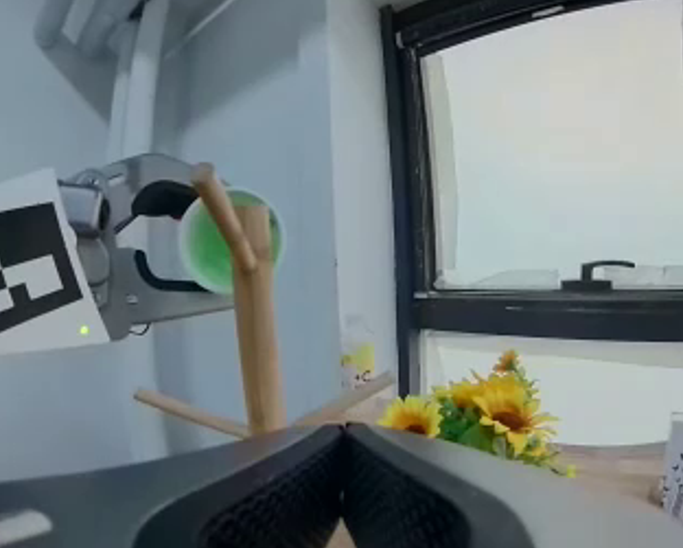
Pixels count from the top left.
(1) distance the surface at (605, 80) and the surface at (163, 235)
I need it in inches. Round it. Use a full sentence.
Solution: The real-world distance between the surface at (605, 80) and the surface at (163, 235) is approximately 55 in.
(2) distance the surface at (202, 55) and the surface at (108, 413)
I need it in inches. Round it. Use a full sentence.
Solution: The real-world distance between the surface at (202, 55) and the surface at (108, 413) is approximately 57 in.
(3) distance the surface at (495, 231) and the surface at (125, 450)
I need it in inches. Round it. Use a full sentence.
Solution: The real-world distance between the surface at (495, 231) and the surface at (125, 450) is approximately 65 in.
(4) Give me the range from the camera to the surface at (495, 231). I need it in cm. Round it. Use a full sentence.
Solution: In camera coordinates, the surface at (495, 231) has a depth of 80 cm.
